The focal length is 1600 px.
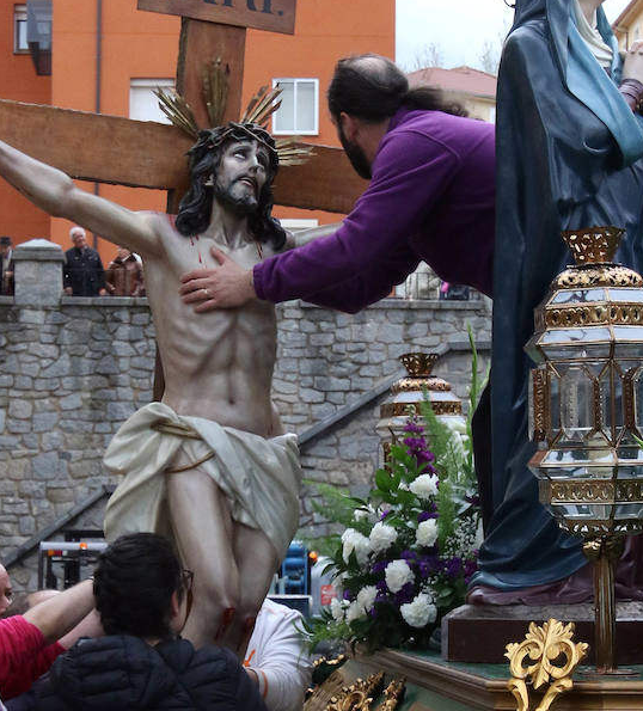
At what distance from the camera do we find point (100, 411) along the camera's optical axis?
19.0 m

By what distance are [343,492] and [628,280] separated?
68.3 inches

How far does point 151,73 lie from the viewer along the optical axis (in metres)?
24.7

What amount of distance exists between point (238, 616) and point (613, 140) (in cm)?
157

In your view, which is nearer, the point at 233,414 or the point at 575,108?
the point at 575,108

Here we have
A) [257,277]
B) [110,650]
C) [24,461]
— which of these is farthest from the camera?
[24,461]

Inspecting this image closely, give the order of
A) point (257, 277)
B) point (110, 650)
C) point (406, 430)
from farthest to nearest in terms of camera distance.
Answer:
point (406, 430)
point (257, 277)
point (110, 650)

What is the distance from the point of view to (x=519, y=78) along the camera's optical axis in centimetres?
359

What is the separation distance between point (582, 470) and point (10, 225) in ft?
86.0

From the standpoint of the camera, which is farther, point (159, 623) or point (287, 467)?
point (287, 467)

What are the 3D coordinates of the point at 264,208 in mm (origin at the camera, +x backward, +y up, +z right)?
(-4577, 420, -162)

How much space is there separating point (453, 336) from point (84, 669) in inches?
644

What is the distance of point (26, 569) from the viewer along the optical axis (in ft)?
59.8

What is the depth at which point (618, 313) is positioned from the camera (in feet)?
9.32

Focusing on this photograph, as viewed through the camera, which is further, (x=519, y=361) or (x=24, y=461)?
(x=24, y=461)

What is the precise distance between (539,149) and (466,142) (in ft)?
1.17

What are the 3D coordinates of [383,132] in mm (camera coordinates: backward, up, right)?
(-4192, 582, 160)

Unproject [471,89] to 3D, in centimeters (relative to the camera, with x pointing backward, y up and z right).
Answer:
(-3534, 584, 329)

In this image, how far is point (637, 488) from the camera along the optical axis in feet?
9.29

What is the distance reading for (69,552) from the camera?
14.8m

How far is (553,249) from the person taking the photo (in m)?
3.47

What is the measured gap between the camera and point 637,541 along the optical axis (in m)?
3.49

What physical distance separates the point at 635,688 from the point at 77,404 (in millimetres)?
16704
